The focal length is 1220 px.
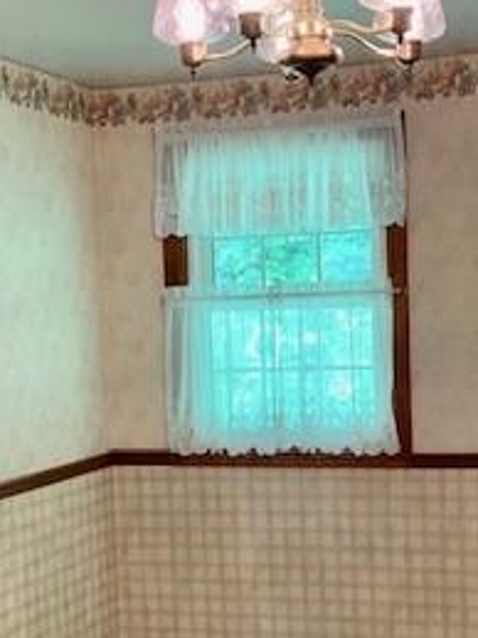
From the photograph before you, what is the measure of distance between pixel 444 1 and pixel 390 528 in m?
1.94

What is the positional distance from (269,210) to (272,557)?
1350 millimetres

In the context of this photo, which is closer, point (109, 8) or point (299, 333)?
point (109, 8)

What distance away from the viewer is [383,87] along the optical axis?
4.57m

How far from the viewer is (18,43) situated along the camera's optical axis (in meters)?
4.12

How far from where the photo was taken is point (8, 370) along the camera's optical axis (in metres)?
4.27

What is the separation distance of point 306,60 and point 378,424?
239 cm

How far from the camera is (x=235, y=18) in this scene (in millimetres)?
2414

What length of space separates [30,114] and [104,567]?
5.84 ft

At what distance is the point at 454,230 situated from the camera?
4.49m

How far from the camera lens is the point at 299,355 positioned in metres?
4.63

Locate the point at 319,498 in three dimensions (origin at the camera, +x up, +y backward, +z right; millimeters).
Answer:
(-698, -4678, 311)

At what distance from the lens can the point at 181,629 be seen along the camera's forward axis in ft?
16.1

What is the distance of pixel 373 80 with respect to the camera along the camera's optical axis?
15.0 ft

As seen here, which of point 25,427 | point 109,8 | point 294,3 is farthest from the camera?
point 25,427

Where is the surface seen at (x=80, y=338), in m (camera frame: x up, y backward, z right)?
(-0.08, -4.80, -0.62)

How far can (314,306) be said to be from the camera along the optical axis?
15.1ft

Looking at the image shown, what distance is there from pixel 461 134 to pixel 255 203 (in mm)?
801

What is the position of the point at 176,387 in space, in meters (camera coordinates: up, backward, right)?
(-0.28, -4.85, -0.25)

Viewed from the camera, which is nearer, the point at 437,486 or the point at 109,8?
the point at 109,8

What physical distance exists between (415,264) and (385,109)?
575 mm

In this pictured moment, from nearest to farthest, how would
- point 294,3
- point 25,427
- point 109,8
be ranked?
point 294,3, point 109,8, point 25,427
